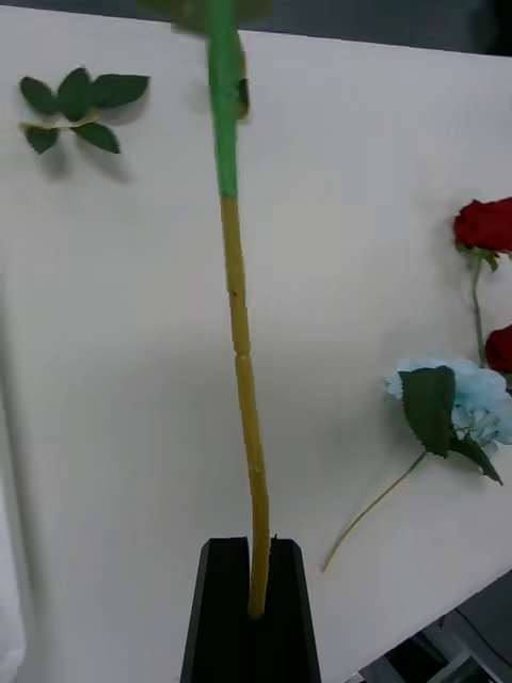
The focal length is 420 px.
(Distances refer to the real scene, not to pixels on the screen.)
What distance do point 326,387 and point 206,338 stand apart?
0.483ft

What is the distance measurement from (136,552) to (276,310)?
27.2cm

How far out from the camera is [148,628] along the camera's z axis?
36.6 centimetres

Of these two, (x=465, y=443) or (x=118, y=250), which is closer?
(x=118, y=250)

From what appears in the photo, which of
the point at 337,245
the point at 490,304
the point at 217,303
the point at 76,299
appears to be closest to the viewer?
the point at 76,299

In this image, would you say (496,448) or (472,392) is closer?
(472,392)

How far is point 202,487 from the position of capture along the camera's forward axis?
1.313ft

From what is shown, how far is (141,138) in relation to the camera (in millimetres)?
426

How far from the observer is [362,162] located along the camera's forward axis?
533mm

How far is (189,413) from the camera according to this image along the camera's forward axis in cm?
40.5

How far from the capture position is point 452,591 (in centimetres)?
49.5

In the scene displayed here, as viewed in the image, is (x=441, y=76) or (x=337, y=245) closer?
(x=337, y=245)

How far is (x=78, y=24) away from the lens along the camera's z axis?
1.369 ft

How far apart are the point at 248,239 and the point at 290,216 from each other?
64mm

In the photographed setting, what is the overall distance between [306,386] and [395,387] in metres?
0.116

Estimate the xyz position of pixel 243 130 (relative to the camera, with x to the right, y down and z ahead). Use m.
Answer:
(-0.011, -0.240, 0.473)

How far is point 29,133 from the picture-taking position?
361 mm

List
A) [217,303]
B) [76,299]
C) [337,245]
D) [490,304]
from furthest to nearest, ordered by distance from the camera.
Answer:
[490,304]
[337,245]
[217,303]
[76,299]

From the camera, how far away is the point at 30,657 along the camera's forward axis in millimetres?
331

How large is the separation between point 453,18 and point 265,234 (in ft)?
6.884

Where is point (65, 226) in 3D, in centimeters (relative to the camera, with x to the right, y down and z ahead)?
(-17.5, -10.7, 38.6)

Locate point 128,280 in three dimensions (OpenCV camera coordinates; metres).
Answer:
(-0.120, -0.059, 0.401)

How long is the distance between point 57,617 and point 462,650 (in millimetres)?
682
